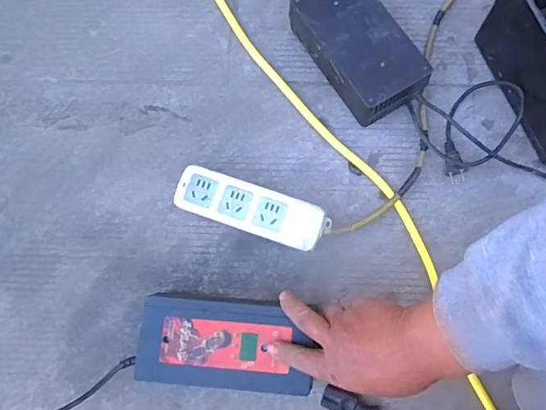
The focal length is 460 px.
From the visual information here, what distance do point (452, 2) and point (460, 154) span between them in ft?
0.651

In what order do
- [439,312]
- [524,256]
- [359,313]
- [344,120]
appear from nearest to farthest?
1. [524,256]
2. [439,312]
3. [359,313]
4. [344,120]

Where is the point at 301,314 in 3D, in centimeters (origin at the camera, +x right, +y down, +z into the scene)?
(2.8, 10.0, 43.2)

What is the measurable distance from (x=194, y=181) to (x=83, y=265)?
0.164 meters

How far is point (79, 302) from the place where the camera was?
55.0 cm

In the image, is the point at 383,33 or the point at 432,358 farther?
the point at 383,33

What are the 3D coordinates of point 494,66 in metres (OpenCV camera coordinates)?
(0.263, -0.164, 0.507)

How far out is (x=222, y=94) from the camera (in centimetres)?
56.6

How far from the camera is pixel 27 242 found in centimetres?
56.8

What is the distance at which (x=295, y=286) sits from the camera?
0.521 meters

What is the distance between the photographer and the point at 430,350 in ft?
1.095

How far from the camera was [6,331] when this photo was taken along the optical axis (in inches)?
21.75

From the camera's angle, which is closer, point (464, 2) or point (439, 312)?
point (439, 312)

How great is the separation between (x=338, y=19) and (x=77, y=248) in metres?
0.400

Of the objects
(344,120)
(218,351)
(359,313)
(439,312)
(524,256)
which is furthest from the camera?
(344,120)

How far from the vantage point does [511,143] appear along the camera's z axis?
51.3 centimetres

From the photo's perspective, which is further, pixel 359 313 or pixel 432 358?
pixel 359 313

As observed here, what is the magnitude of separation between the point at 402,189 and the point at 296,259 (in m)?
0.145

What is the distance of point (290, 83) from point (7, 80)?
0.361 m

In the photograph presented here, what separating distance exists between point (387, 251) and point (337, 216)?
7.0 centimetres

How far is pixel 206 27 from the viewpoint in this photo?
579 mm

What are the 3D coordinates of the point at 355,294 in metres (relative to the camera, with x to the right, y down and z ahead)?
(0.093, 0.099, 0.509)

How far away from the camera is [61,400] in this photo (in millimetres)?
536
